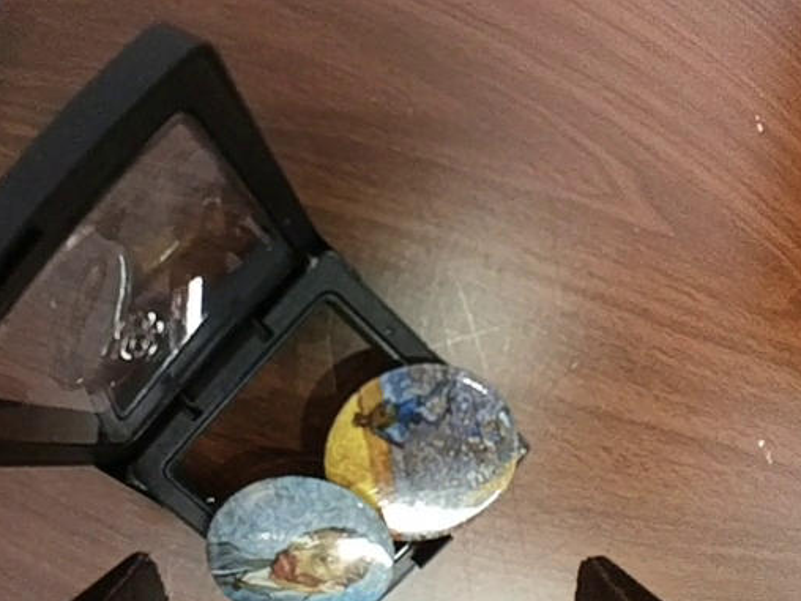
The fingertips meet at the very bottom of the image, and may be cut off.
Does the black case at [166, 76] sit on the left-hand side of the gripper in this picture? Yes.
